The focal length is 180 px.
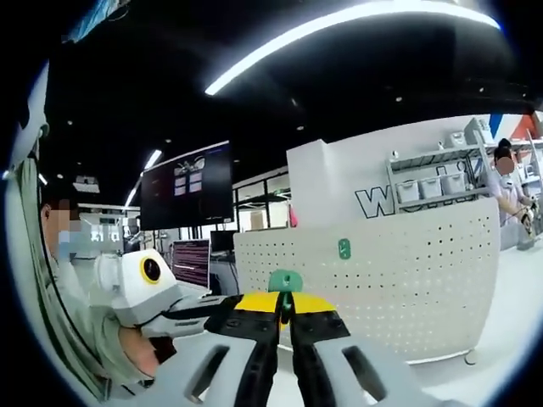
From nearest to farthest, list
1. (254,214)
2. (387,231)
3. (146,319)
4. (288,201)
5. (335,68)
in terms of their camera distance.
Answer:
(146,319), (387,231), (335,68), (288,201), (254,214)

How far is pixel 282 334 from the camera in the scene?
0.428 metres

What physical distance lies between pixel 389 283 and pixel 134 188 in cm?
526.9

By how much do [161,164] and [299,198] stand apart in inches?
96.06

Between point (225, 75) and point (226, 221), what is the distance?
1.443 meters

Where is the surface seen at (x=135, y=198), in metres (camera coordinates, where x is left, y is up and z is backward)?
(4.269, 0.300, -3.984)

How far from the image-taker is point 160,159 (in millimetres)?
2765

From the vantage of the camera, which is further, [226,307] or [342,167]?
[342,167]

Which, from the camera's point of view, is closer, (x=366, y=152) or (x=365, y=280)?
(x=365, y=280)

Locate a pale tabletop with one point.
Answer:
(501,338)

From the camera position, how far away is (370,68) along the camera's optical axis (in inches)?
60.27

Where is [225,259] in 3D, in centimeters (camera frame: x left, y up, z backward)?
(88.5, -79.5, -268.5)

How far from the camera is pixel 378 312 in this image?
29.4 cm

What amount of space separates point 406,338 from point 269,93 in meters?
2.668

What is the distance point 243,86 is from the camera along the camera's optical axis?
6.197 feet

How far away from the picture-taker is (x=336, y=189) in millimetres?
2821

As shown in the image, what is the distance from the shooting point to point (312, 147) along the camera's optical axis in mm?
2932

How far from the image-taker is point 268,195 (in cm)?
431.4
